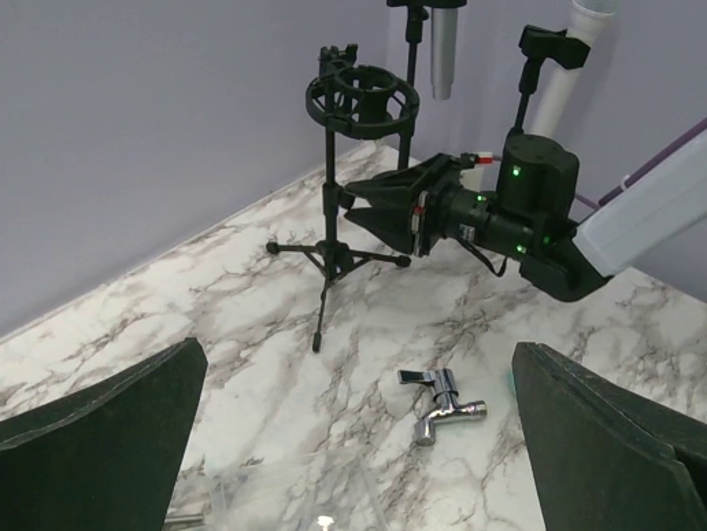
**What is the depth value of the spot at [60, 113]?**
579 millimeters

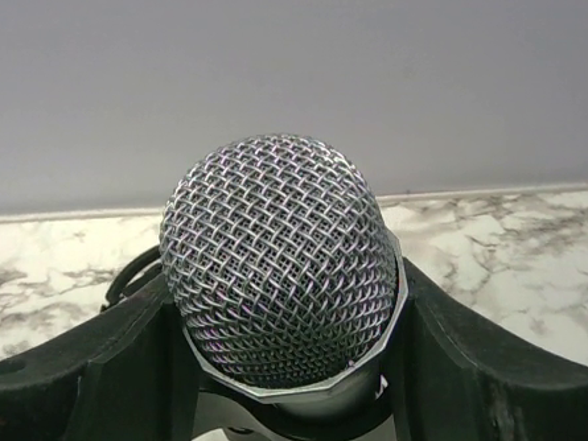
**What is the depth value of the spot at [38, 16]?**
414 millimeters

